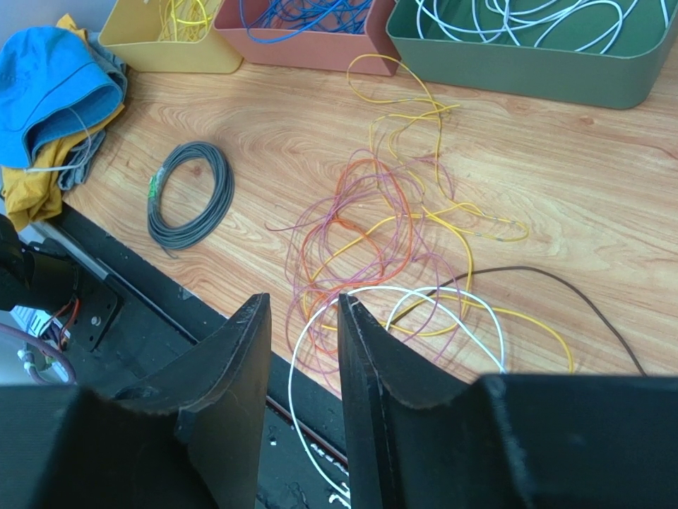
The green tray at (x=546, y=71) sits 264 mm from the gripper's fingertips.
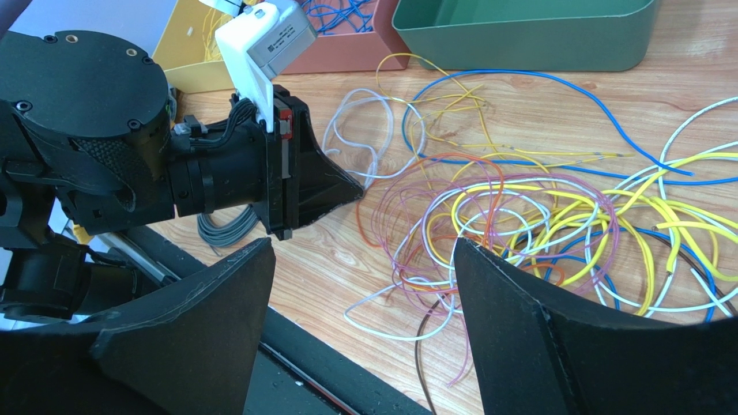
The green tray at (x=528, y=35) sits 210 mm from the gripper's fingertips.
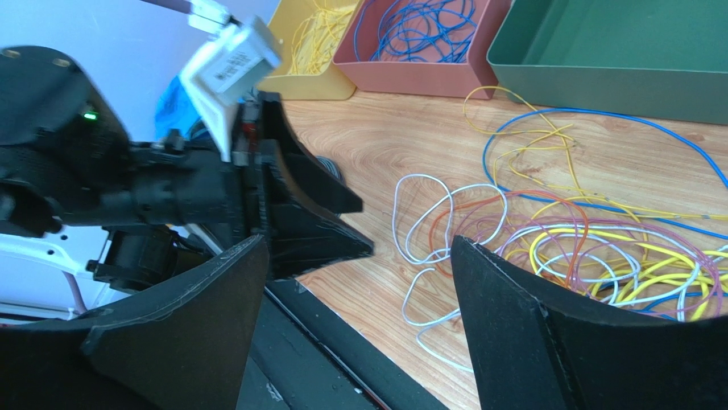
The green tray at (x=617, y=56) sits 308 mm from the gripper's fingertips.
